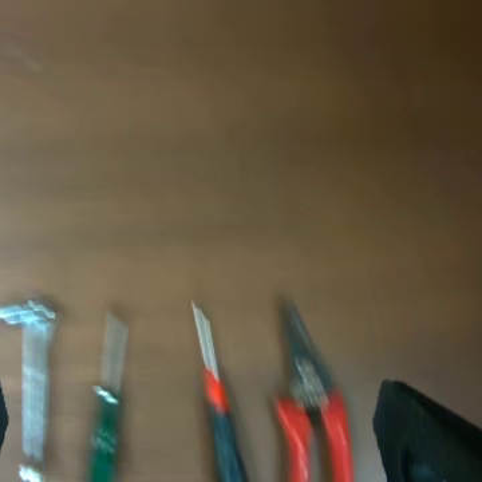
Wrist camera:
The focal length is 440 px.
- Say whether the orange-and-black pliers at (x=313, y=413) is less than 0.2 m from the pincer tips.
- No
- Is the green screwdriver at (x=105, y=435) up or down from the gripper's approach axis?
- Down
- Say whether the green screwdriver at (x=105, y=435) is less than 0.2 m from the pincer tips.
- No
